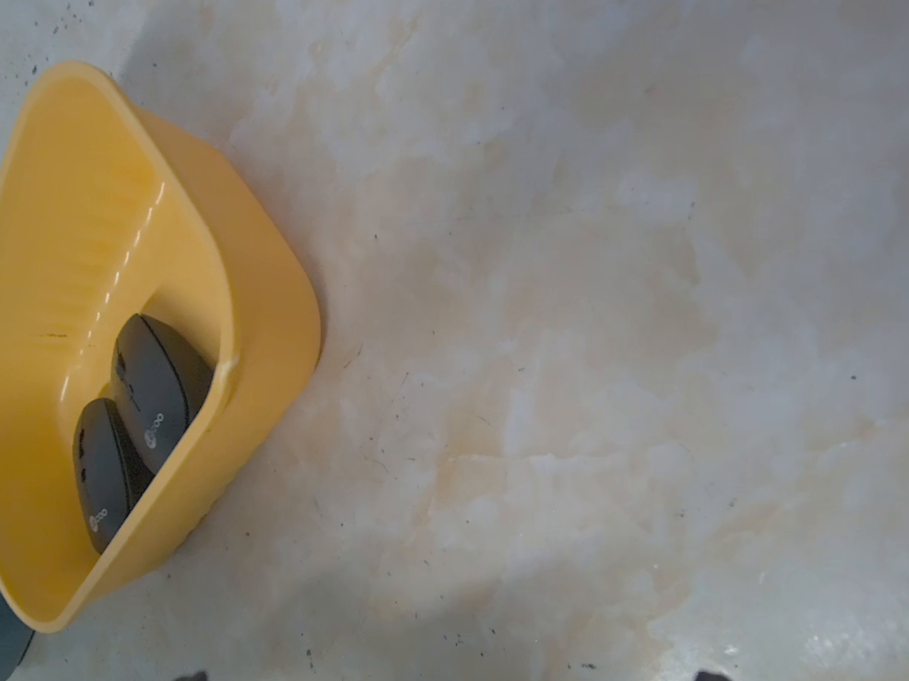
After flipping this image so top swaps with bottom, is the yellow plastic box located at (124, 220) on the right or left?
left
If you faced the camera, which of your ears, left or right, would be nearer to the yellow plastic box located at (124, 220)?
right
